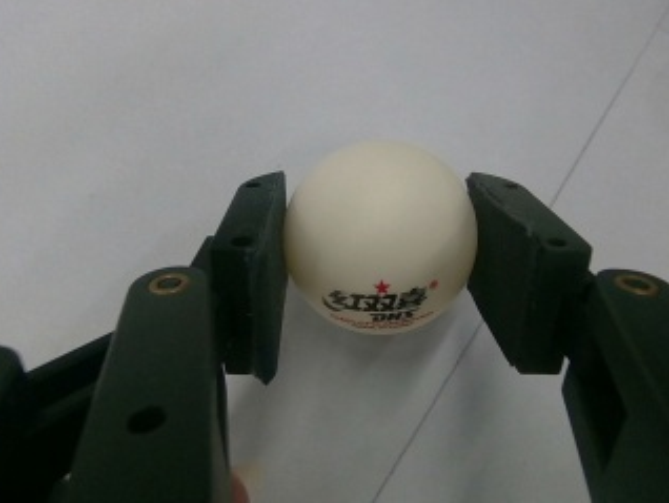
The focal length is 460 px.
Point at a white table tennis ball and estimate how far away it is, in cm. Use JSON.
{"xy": [379, 215], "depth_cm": 7.5}
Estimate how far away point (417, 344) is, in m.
0.111
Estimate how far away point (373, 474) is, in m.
0.100
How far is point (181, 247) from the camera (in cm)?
11.3
